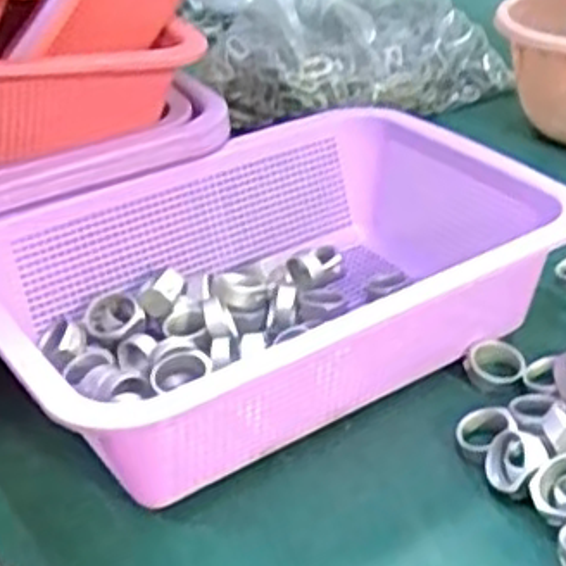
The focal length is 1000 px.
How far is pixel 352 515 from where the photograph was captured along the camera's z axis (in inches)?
16.07

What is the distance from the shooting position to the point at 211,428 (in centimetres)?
38.5

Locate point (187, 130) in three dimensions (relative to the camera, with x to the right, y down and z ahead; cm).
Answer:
(-5.1, -8.2, 53.7)

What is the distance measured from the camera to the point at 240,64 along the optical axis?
77.5 centimetres

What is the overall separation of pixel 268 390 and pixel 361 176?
9.24 inches

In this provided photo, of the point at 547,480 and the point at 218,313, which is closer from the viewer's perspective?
the point at 547,480

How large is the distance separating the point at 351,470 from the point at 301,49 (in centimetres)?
37.6

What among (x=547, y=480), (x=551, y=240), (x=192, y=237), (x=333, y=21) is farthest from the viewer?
(x=333, y=21)

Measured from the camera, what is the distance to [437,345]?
45.8 cm

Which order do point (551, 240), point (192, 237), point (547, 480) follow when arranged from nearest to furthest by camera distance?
1. point (547, 480)
2. point (551, 240)
3. point (192, 237)

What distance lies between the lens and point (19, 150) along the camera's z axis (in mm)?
553

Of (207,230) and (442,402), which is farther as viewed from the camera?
(207,230)

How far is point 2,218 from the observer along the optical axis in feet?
1.616

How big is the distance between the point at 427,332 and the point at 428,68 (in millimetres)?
364

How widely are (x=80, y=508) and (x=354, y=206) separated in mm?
254

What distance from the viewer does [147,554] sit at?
0.405 meters

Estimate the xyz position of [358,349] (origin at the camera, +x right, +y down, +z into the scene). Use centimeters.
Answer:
(3.1, 2.7, 40.8)

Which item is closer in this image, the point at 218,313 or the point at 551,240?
the point at 551,240

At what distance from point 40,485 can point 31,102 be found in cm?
18.9

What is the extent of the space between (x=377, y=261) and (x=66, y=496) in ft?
0.748

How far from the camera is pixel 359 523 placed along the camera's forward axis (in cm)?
40.4

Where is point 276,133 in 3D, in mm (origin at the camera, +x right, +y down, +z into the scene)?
(-3, -85, 568)

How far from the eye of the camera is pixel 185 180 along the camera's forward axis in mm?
542
